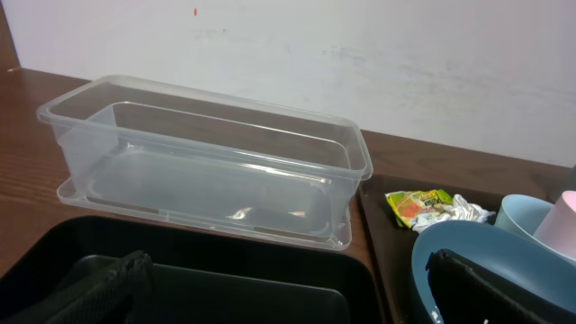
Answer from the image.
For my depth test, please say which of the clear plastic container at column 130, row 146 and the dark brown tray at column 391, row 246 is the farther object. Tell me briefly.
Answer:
I think the dark brown tray.
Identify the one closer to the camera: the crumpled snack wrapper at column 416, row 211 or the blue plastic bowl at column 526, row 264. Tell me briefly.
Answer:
The blue plastic bowl is the nearer one.
